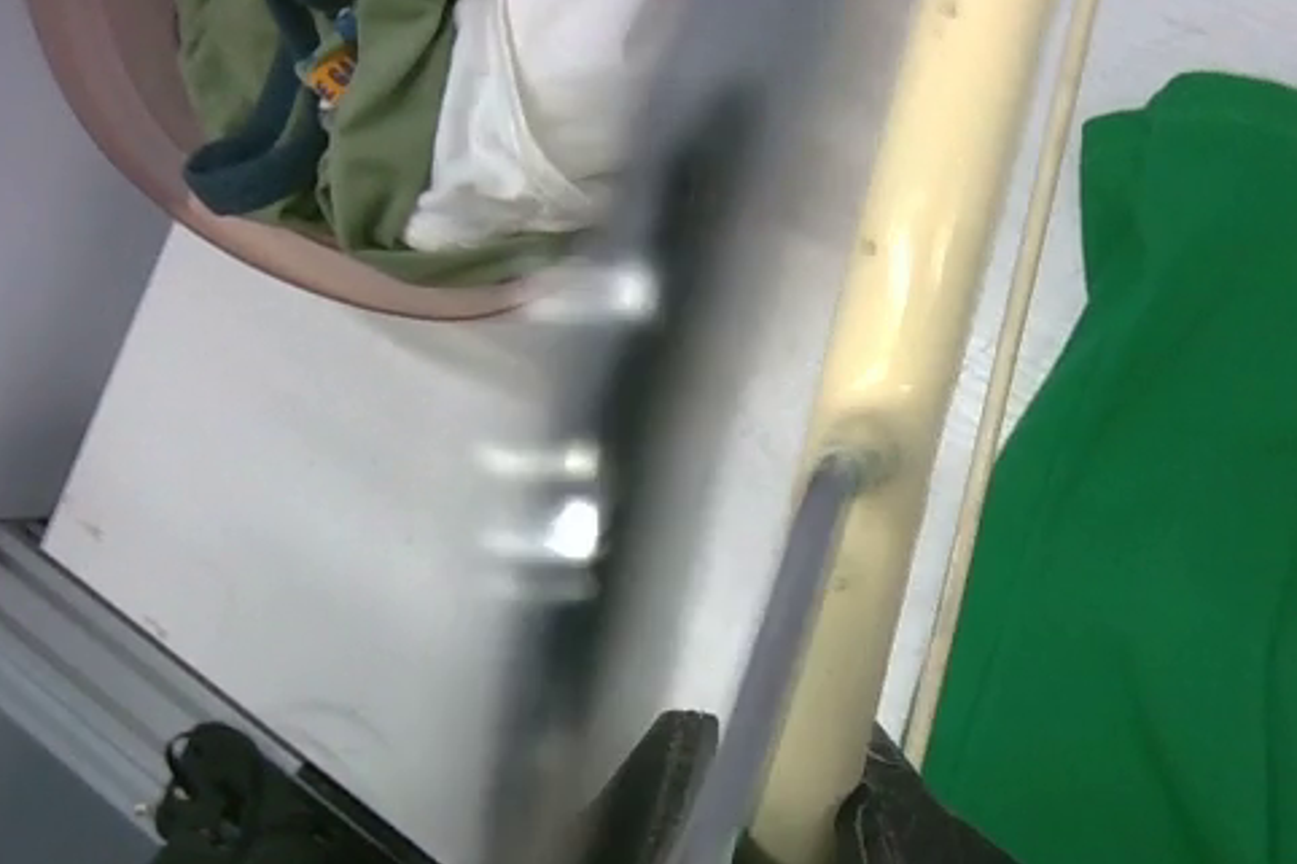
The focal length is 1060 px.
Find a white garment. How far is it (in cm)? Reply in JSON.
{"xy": [561, 22], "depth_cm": 34.5}
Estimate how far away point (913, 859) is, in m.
0.088
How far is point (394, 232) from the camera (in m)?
0.369
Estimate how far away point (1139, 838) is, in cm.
39.7
